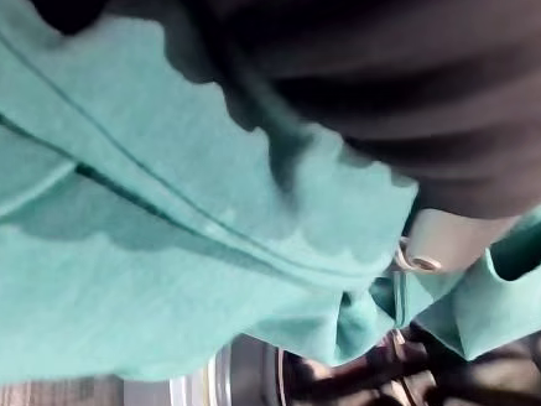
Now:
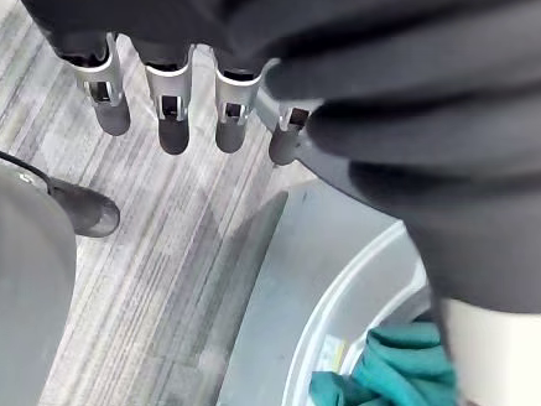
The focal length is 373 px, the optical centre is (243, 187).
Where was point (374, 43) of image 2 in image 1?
on the gripper
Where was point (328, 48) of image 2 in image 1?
on the gripper
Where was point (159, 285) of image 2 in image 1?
hidden
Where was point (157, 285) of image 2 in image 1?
hidden
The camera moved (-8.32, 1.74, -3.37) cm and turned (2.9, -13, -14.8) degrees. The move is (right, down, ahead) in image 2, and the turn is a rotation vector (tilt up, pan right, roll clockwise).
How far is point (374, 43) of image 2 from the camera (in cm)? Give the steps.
In image 1: it moves with the camera, so can't triangulate
Estimated depth ~ 6.2 cm
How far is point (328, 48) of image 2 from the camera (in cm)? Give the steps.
In image 1: it moves with the camera, so can't triangulate
Estimated depth ~ 6.8 cm
